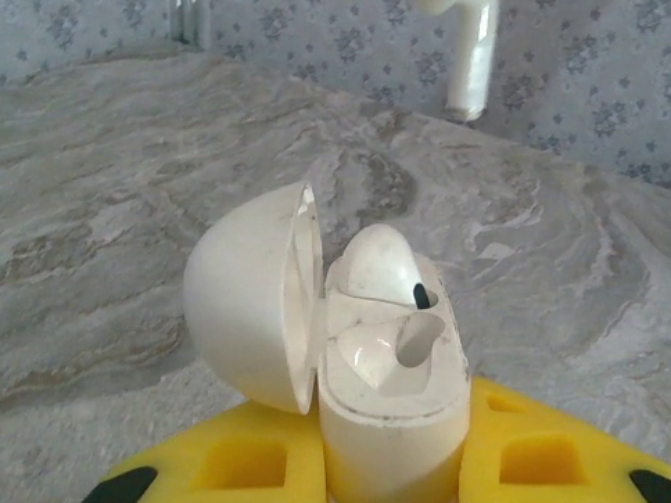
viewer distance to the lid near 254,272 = 0.066 metres
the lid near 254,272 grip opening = 0.018 metres
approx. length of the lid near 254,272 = 0.027 metres
